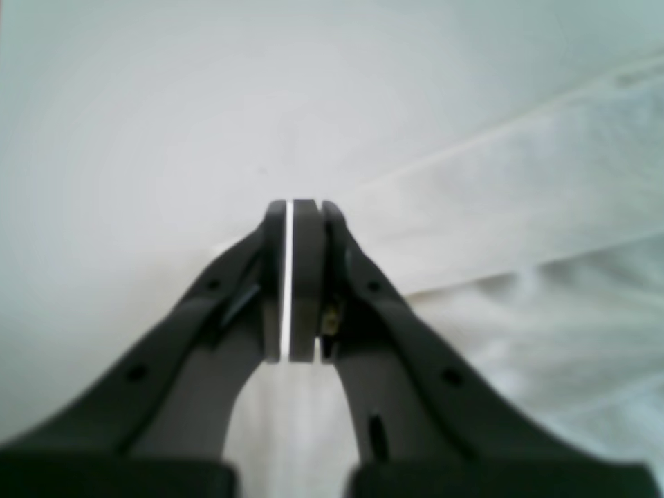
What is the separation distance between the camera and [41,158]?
0.285 meters

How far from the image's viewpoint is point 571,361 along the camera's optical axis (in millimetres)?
163

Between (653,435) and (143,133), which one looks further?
(143,133)

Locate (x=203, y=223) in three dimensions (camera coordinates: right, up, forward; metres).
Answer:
(-0.079, 0.015, 0.221)

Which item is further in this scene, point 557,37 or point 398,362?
point 557,37

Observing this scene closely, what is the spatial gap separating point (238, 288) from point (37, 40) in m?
0.393

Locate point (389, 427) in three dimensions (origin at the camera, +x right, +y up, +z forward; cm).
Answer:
(1.1, -3.5, 7.4)

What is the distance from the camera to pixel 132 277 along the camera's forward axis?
23.3cm

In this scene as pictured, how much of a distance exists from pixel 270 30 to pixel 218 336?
0.221 metres

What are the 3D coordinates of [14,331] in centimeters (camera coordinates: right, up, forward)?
(-24.2, -6.3, 26.1)

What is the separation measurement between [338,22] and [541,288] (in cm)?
17.7

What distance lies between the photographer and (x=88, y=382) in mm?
229

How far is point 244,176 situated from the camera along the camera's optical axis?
0.217m

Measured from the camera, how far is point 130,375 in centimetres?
5.9

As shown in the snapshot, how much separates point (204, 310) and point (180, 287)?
6.25 inches

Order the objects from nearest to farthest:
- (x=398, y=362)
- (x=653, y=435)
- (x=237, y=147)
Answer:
(x=398, y=362) < (x=653, y=435) < (x=237, y=147)

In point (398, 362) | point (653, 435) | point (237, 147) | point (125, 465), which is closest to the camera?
point (125, 465)

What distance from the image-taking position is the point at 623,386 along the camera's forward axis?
15.8 cm

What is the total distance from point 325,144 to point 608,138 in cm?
12.6

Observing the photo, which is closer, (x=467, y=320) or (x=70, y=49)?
(x=467, y=320)

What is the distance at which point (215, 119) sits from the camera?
0.762 feet

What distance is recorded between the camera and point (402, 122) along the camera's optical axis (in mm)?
194

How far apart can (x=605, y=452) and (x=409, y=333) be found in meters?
0.139
